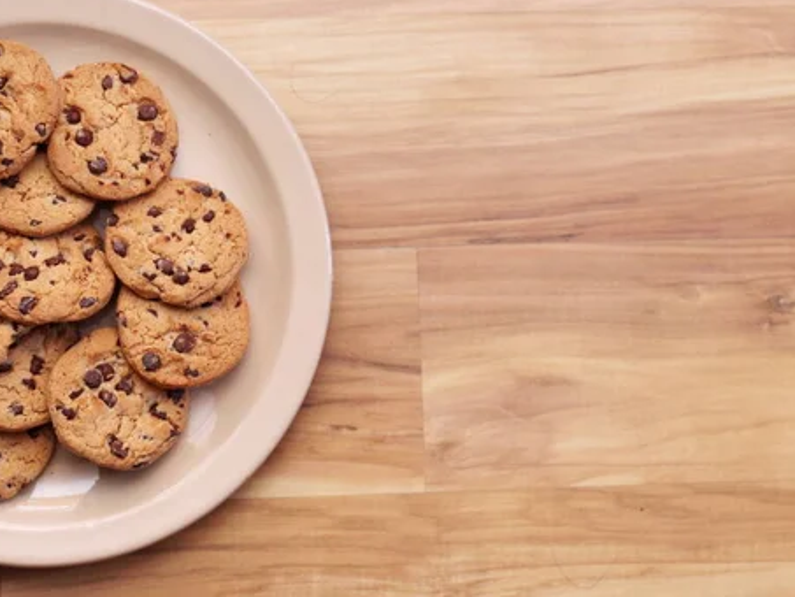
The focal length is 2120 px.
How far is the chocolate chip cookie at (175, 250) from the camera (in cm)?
97.0
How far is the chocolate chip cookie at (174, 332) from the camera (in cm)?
97.1
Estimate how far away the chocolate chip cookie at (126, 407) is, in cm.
97.1
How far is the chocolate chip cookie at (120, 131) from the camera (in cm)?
97.1
